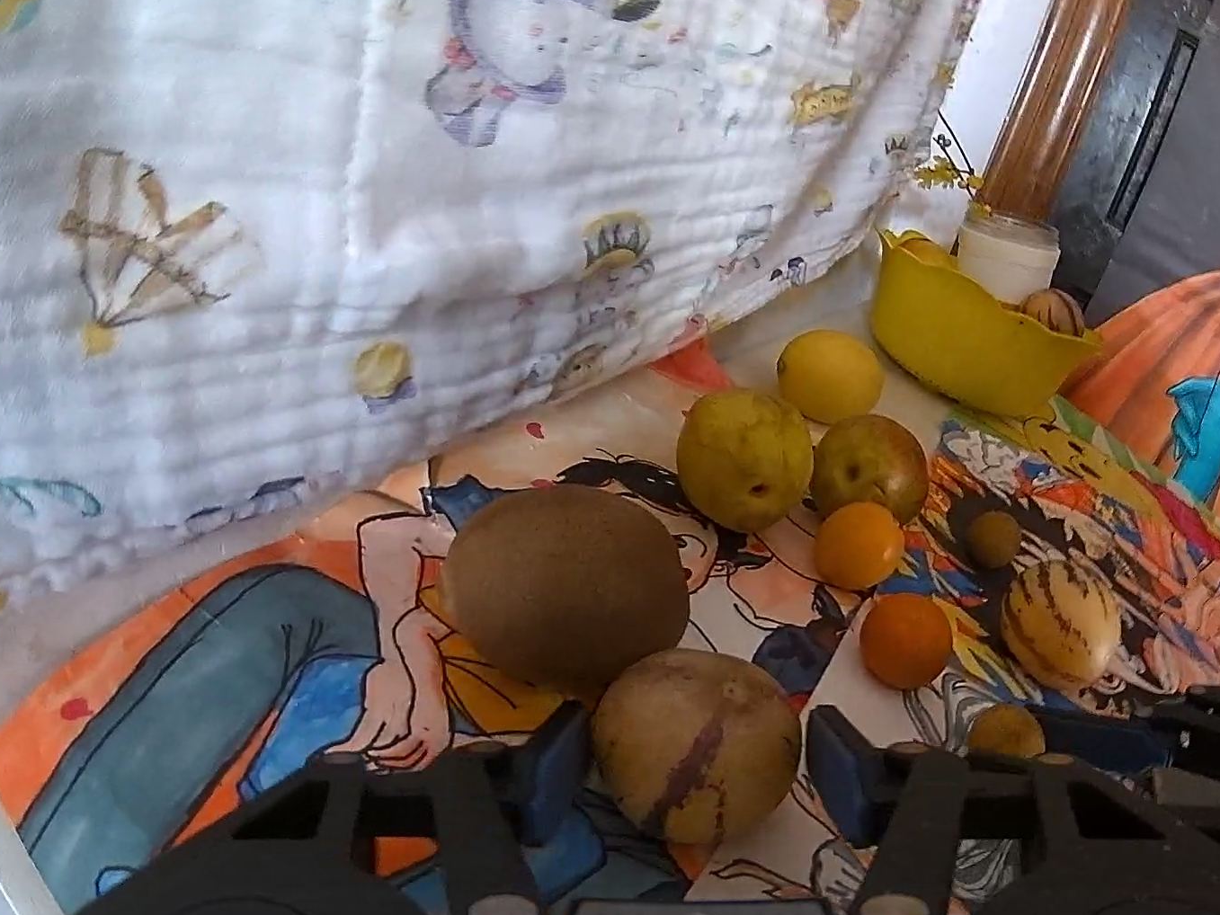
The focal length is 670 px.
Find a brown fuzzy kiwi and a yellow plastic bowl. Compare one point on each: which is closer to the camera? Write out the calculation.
Brown fuzzy kiwi: pixel (565, 584), depth ≈ 15.5 cm
Yellow plastic bowl: pixel (980, 353), depth ≈ 44.5 cm
Compare the depths: 15.5 < 44.5
Closer: brown fuzzy kiwi
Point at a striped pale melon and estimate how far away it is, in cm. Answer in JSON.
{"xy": [1060, 608], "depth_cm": 22.8}
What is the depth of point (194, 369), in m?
0.09
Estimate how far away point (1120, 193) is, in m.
0.63
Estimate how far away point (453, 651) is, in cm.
17.1
